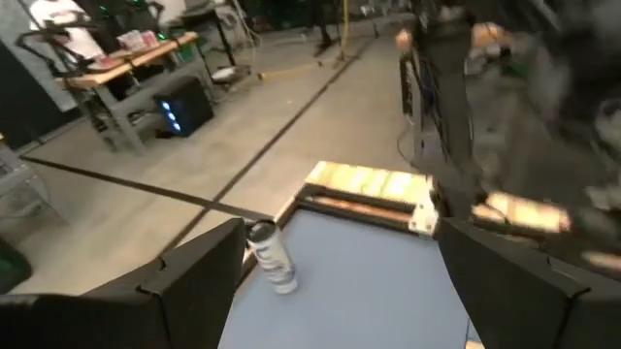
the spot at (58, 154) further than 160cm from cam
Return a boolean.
True
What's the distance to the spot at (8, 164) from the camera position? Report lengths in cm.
The camera is 208.3cm from the spot at (8, 164).
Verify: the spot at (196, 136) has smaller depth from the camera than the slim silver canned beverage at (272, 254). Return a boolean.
False
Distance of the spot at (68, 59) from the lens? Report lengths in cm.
That's 291.1cm.
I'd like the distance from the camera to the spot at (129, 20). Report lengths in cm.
Approximately 330.2cm.
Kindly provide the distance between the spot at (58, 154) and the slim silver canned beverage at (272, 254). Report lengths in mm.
Close to 4393mm.
